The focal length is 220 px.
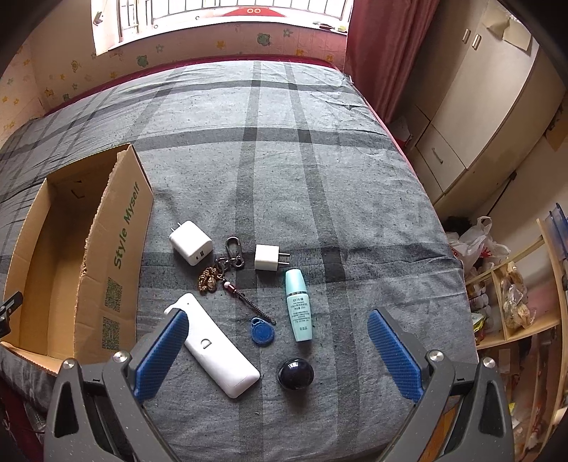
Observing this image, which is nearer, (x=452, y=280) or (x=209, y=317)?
(x=209, y=317)

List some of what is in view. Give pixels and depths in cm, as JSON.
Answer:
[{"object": "blue key fob", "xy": [263, 332], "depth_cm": 23.9}, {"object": "keychain", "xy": [222, 270], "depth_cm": 28.0}, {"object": "bed", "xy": [284, 149], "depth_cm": 39.8}, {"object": "teal bottle", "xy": [298, 306], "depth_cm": 24.2}, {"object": "white remote", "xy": [217, 350], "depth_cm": 21.6}]

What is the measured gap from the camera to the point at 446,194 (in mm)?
834

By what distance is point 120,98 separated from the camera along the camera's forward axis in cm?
49.0

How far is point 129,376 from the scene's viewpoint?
0.198ft

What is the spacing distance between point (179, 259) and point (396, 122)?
1.41 meters

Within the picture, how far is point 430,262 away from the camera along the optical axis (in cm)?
29.4

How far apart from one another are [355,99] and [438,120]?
0.66 meters

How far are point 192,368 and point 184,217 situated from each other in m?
0.21

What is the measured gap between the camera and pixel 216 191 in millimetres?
336

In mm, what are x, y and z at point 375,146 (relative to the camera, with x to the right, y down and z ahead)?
(219, -230, 431)

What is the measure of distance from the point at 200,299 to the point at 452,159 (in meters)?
1.15

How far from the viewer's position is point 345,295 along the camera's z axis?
0.888 feet

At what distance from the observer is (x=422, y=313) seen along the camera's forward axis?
252 millimetres

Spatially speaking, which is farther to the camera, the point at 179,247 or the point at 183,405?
the point at 179,247

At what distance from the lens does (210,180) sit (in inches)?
13.57

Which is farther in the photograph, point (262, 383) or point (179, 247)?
point (179, 247)

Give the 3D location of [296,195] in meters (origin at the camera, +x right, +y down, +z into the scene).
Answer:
(0.026, -0.081, 0.344)
